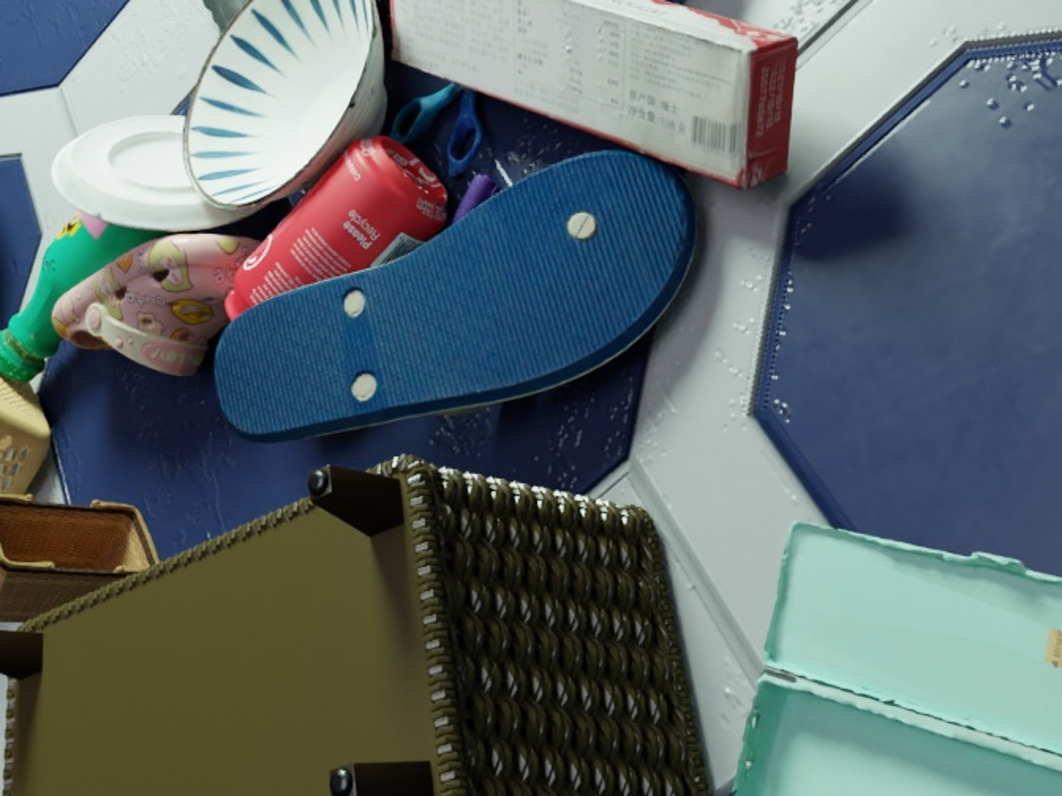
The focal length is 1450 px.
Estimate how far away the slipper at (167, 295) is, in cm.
98.6
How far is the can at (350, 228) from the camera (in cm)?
88.7
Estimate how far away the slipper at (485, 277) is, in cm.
80.4
